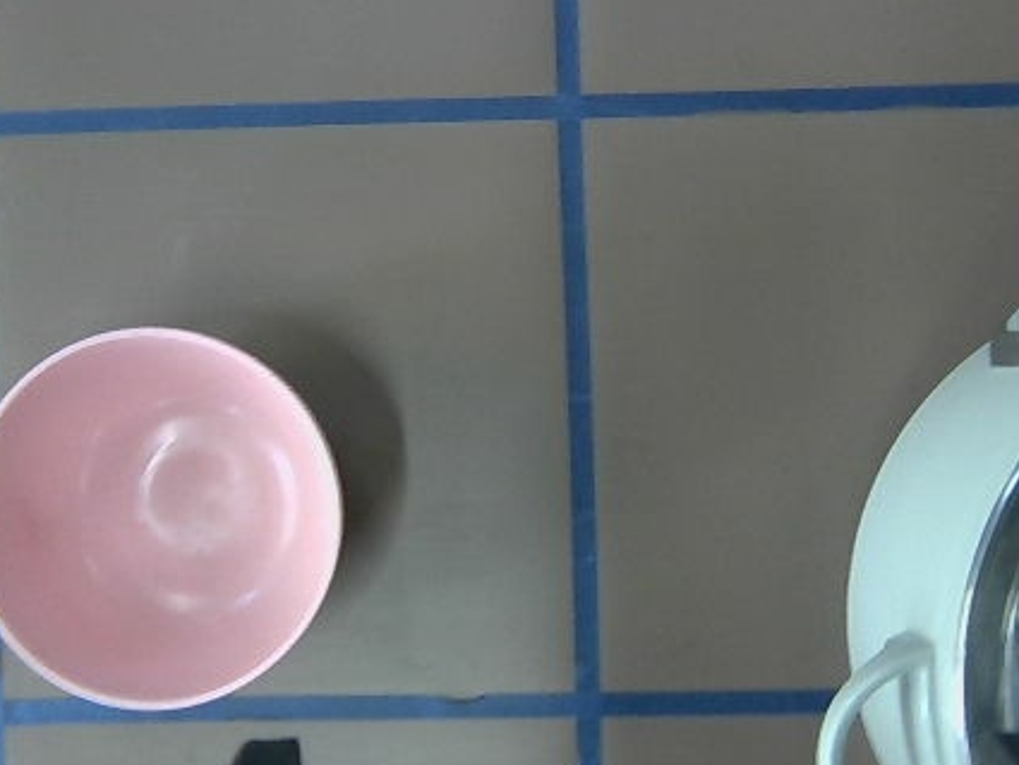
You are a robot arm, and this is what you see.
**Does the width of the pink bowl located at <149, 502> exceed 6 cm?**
Yep.

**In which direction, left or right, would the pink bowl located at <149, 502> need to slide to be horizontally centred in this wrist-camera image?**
right

